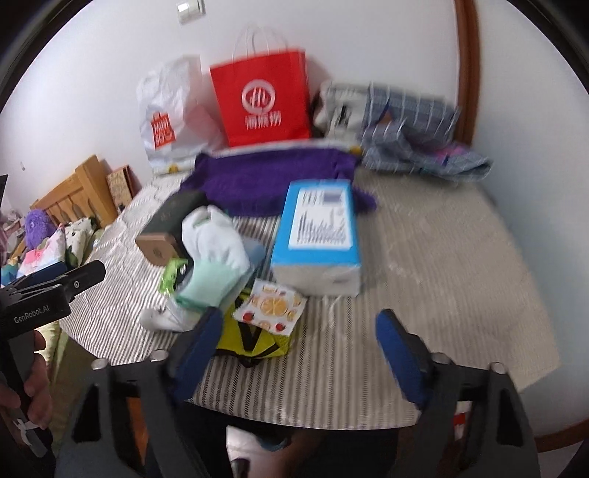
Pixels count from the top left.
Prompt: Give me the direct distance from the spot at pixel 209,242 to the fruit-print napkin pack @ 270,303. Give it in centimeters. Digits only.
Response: 9.8

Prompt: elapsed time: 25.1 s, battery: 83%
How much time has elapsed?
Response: 25.1 seconds

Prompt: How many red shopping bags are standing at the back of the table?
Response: There is one red shopping bag.

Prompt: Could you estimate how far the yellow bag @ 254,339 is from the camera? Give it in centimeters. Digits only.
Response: 21.1

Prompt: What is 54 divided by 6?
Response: It is 9

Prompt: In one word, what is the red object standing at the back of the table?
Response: Bag

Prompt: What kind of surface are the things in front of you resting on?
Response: A table with a striped cloth

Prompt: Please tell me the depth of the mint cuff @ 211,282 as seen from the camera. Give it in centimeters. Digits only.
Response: 23.0

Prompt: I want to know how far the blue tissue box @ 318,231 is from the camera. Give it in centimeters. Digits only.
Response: 24.6

